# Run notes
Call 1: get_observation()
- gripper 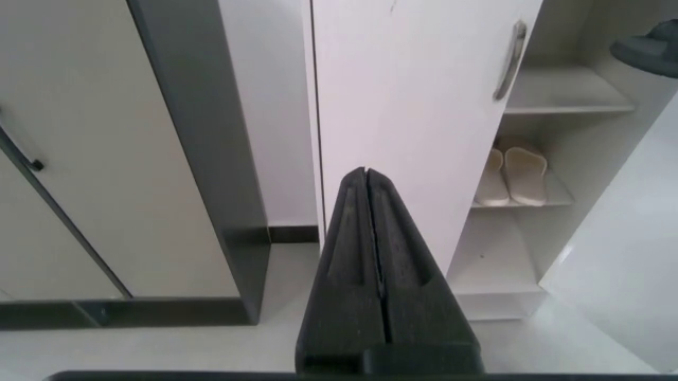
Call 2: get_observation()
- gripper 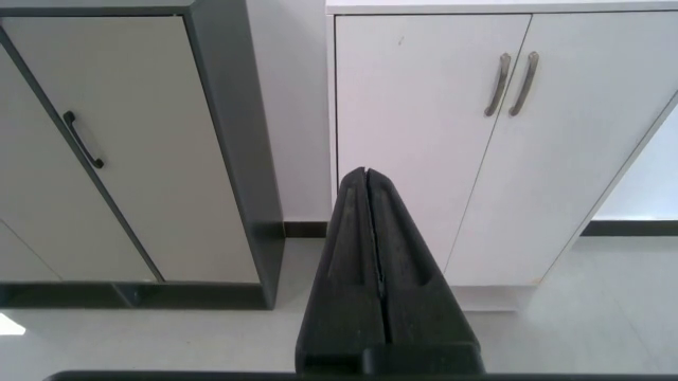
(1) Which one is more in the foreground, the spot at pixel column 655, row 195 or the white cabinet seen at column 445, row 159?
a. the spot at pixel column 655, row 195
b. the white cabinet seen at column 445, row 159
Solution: b.
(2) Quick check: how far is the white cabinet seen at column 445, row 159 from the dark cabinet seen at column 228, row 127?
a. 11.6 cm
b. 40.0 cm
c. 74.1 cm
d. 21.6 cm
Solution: b.
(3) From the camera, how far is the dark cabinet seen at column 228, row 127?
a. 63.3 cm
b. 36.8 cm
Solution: a.
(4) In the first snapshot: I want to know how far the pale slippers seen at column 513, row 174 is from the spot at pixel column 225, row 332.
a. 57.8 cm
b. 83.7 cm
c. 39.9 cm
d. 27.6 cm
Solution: b.
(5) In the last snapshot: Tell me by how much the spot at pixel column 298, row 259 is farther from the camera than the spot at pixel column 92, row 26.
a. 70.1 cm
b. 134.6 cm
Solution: a.
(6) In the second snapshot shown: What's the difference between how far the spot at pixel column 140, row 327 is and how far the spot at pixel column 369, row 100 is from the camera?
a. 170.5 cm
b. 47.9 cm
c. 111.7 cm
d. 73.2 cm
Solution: b.
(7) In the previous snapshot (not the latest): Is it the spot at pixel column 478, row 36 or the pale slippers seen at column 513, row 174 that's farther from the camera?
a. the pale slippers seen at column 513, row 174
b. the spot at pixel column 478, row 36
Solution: a.
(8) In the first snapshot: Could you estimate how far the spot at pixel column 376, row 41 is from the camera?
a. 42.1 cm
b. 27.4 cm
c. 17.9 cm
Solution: a.
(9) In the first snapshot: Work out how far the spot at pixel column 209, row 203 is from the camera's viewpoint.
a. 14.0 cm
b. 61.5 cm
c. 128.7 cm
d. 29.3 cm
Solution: b.
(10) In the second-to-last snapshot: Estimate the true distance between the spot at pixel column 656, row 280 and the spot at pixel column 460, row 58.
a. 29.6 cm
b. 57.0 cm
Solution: b.
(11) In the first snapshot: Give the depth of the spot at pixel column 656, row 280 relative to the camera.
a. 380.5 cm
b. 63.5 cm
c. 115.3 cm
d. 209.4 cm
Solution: b.
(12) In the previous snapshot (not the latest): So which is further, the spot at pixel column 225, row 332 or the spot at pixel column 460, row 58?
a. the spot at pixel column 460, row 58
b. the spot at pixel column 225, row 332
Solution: b.
